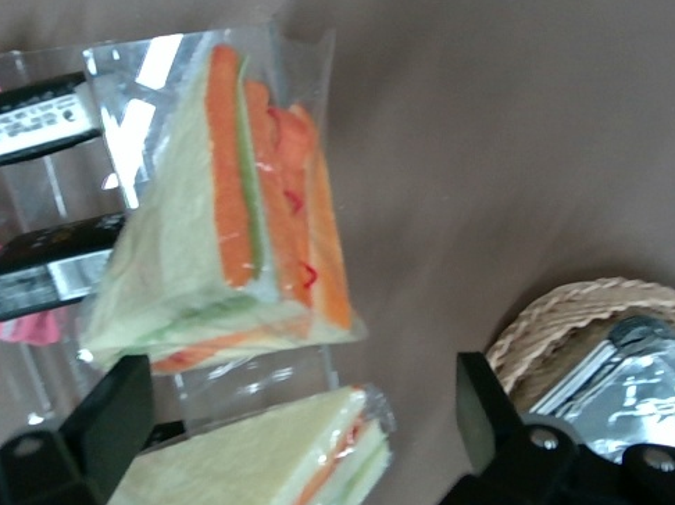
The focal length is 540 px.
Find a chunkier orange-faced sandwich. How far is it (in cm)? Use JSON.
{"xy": [227, 271], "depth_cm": 13.8}
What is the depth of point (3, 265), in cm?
25.0
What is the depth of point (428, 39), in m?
0.374
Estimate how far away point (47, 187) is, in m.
0.380
